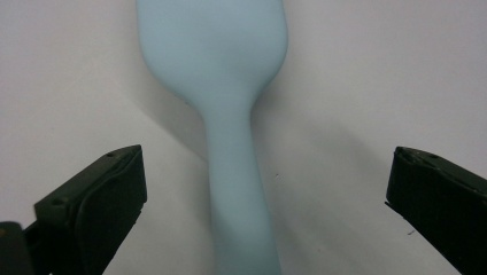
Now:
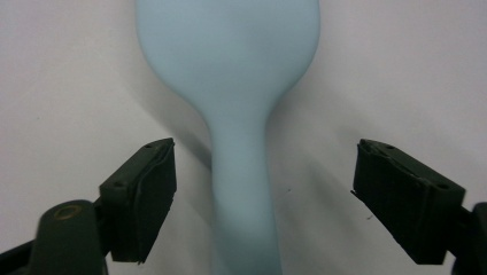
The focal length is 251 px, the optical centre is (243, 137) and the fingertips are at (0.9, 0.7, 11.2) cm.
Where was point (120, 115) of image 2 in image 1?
[125, 121]
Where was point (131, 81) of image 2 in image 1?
[134, 93]
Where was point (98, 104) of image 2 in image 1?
[105, 114]
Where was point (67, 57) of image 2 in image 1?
[77, 76]
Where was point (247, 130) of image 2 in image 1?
[235, 120]
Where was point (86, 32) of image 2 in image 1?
[93, 54]
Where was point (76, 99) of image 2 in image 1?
[86, 110]
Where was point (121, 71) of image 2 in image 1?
[125, 84]
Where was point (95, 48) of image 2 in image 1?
[102, 67]
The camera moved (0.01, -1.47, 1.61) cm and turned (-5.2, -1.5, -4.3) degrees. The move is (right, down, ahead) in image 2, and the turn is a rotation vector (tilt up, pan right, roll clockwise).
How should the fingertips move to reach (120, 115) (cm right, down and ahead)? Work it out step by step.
In image 1: (125, 121)
Lens distortion: small
With the camera's turn undone = (125, 121) rotated by (5.2, 1.5, 4.3) degrees = (134, 90)
Disparity in y = 90 - 115 = -25 px
Pixels from centre = 90 - 137 = -47 px
Depth = (focal length · move down - pixels from centre · move ahead) / disparity = (251 · (-1.47) - (-47) · 1.61) / (-25) = (-368.97 - (-75.67)) / (-25) = -293.3 / (-25) = 11.7 cm
Right of the camera = (x - centre x) · depth / focal length = (120 - 243) · 11.7 / 251 = -5.7 cm
Down from the camera = (y - centre y) · depth / focal length = (115 - 137) · 11.7 / 251 = -1.0 cm
Offset = (right, down, depth) - fingertips = (-5.7, -1.0, 11.7) - (0.9, 0.7, 11.2) = (-6.6, -1.7, 0.5) cm
If I closed now, would that point be between the fingertips? no
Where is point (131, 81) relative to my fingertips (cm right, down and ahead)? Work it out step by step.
In image 1: (134, 93)
Lens distortion: small
With the camera's turn undone = (134, 93) rotated by (5.2, 1.5, 4.3) degrees = (144, 62)
Disparity in y = 62 - 81 = -19 px
Pixels from centre = 62 - 137 = -75 px
Depth = (focal length · move down - pixels from centre · move ahead) / disparity = (251 · (-1.47) - (-75) · 1.61) / (-19) = (-368.97 - (-120.75)) / (-19) = -248.22 / (-19) = 13.1 cm
Right of the camera = (x - centre x) · depth / focal length = (131 - 243) · 13.1 / 251 = -5.8 cm
Down from the camera = (y - centre y) · depth / focal length = (81 - 137) · 13.1 / 251 = -2.9 cm
Offset = (right, down, depth) - fingertips = (-5.8, -2.9, 13.1) - (0.9, 0.7, 11.2) = (-6.7, -3.6, 1.9) cm
If I closed now, would that point be between the fingertips? no
